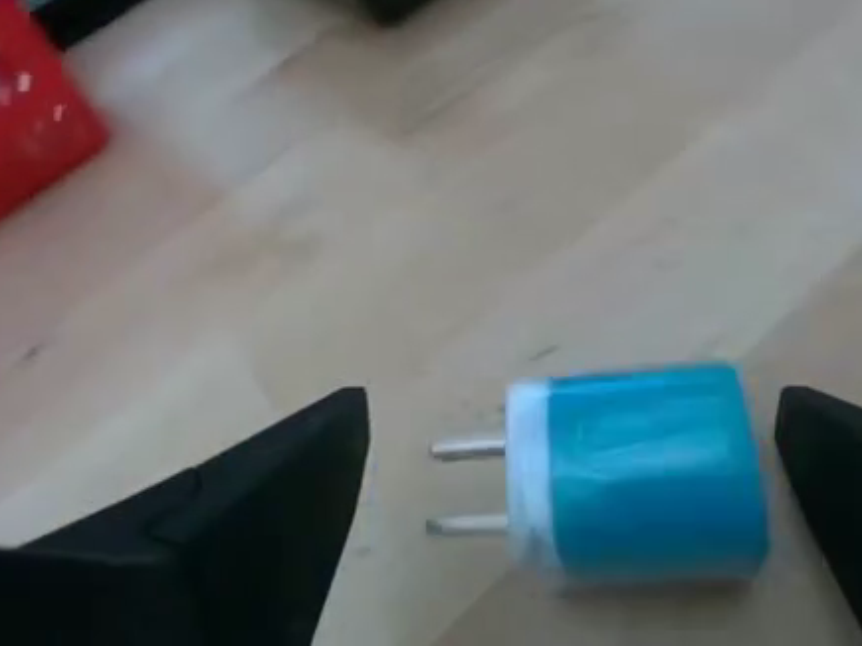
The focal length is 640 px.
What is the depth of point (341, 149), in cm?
19.3
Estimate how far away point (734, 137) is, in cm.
15.8
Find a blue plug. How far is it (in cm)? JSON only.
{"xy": [635, 472], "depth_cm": 8.7}
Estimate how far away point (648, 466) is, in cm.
8.7
